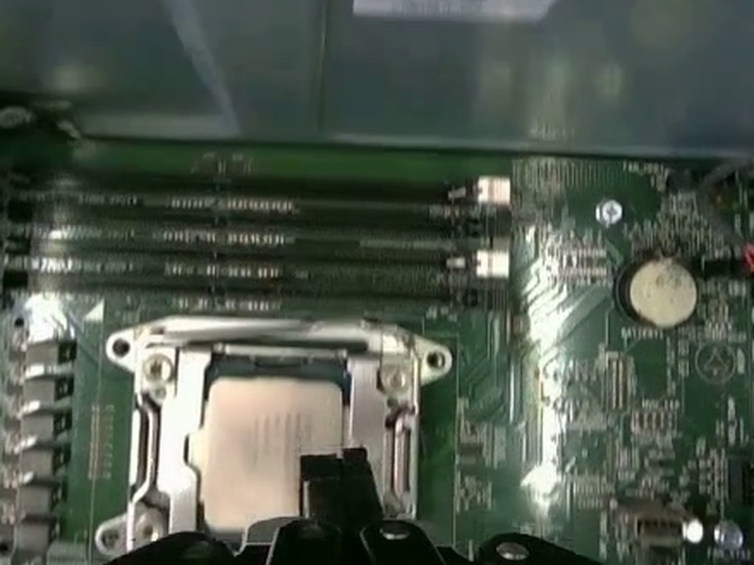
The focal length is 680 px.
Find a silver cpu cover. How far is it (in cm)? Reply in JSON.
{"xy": [241, 395], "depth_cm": 19.5}
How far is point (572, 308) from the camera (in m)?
0.205
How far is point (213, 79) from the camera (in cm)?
15.0
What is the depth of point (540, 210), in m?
0.208
